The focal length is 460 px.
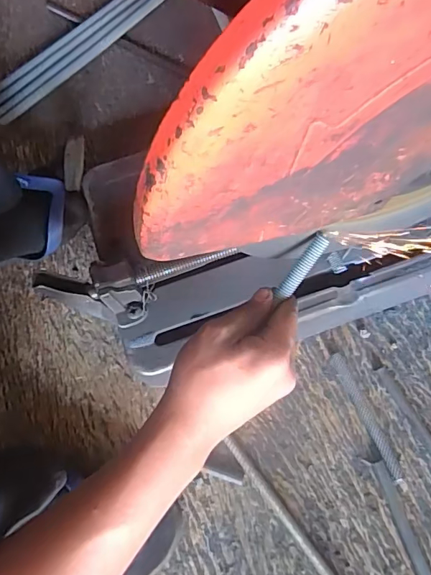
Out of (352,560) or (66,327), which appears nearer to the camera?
(352,560)

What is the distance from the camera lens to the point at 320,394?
1.701 ft

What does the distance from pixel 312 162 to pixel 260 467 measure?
391 millimetres

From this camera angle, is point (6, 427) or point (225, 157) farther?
point (6, 427)

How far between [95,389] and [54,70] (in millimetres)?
440

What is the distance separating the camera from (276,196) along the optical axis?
210 millimetres

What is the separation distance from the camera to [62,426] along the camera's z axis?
52.4cm

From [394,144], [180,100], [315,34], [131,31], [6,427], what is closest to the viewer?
[315,34]

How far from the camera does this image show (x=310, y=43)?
135mm

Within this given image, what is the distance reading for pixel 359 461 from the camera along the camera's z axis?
0.50 m

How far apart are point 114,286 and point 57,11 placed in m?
0.50

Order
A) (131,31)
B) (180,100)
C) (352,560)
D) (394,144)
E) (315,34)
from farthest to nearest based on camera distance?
1. (131,31)
2. (352,560)
3. (394,144)
4. (180,100)
5. (315,34)

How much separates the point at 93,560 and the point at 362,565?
0.31m

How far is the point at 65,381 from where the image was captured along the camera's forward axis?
1.762 feet

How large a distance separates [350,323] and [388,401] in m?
0.09

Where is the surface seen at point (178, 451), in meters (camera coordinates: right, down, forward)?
(-0.023, 0.104, 0.304)

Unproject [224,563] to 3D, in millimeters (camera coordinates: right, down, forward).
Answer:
(9, 273, 479)

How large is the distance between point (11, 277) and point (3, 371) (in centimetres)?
11.3

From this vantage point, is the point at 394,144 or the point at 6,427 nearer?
the point at 394,144

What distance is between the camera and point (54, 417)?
52.8cm

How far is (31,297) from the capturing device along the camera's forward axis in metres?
0.57

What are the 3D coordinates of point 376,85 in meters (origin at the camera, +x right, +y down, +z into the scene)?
(0.057, -0.071, 0.159)

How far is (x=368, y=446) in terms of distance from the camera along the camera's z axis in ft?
1.64
